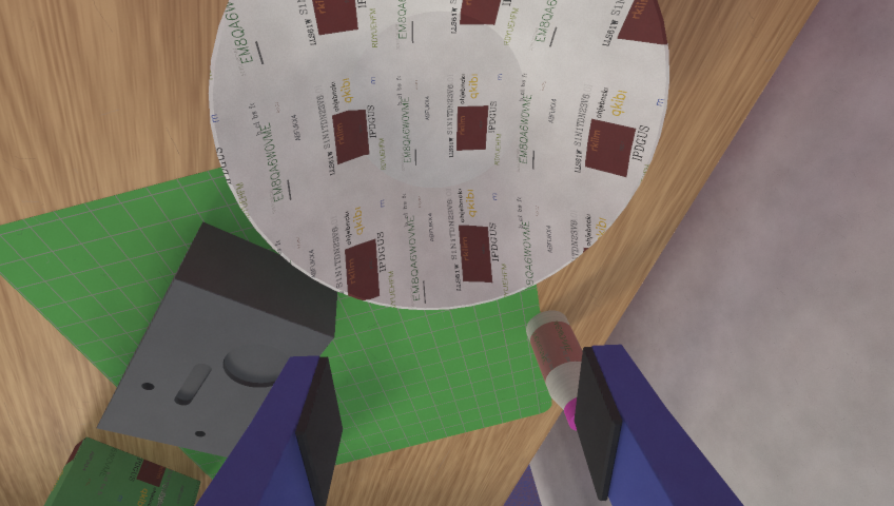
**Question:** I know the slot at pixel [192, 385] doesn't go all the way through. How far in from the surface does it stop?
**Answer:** 0.5 cm

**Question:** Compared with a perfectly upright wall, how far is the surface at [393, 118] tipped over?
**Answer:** 90°

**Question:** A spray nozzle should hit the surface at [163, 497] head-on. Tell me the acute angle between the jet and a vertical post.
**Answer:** 90°

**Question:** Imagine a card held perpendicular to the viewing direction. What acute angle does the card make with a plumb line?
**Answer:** 53°

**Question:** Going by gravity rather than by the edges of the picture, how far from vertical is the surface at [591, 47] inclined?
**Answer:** 49°

